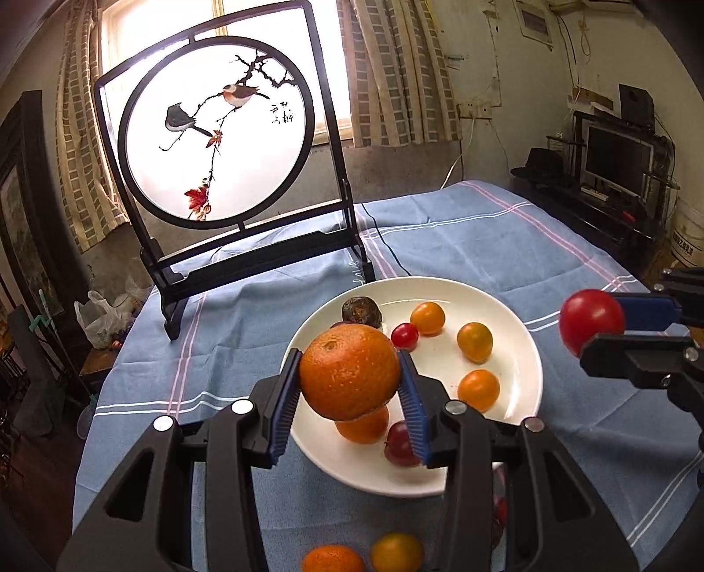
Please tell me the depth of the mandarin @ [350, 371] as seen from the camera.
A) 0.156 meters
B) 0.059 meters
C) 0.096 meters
C) 0.096 meters
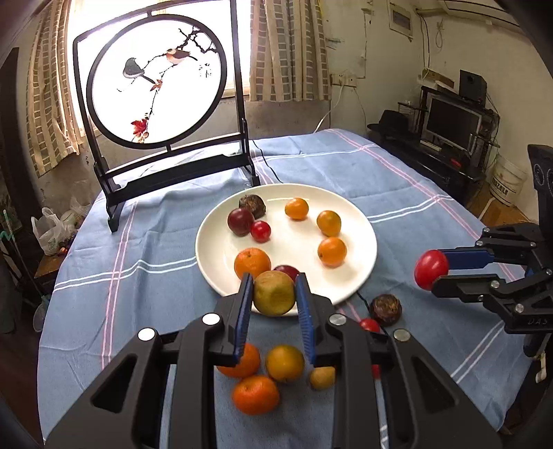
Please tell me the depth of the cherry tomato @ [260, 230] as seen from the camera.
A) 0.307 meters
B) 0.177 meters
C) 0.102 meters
A) 0.307 meters
